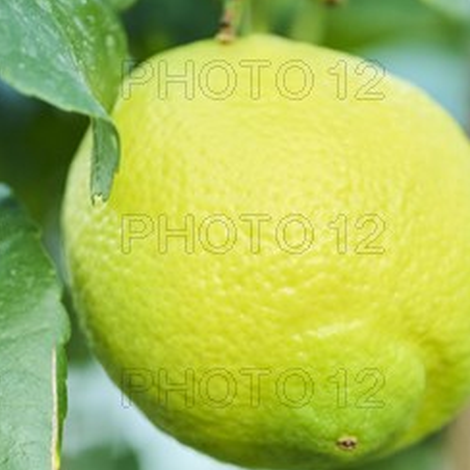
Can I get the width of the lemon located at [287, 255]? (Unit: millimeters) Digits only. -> 75
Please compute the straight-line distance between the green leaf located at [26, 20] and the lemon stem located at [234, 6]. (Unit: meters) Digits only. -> 0.057
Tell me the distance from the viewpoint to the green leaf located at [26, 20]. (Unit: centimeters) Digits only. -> 35.4
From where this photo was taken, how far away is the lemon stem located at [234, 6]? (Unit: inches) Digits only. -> 15.8
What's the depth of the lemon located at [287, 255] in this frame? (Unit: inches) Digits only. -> 14.6
